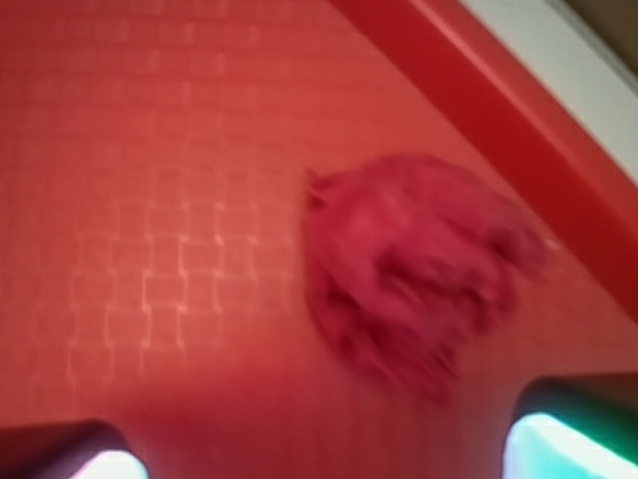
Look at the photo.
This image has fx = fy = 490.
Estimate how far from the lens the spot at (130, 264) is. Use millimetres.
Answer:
117mm
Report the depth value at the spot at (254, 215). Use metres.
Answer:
0.123m
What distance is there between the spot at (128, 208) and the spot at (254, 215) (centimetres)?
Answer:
3.0cm
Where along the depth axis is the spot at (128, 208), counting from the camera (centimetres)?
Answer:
12.0cm
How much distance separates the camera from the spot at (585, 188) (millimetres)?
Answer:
118mm
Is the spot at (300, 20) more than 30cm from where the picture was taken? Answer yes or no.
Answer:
no
